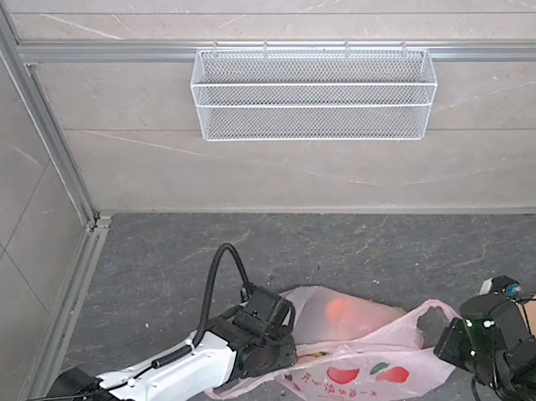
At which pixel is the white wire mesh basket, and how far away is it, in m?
(239, 102), 0.955 m
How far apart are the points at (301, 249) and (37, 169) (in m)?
0.597
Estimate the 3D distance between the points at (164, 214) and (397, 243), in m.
0.575
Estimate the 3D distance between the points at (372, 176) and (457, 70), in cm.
30.3
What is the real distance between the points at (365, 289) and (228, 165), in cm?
43.3
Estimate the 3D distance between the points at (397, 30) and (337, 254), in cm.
48.4
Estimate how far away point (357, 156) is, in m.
1.147
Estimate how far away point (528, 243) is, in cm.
118.0
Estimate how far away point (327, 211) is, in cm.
124.9
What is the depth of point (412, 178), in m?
1.201
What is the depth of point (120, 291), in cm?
108.8
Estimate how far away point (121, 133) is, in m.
1.093
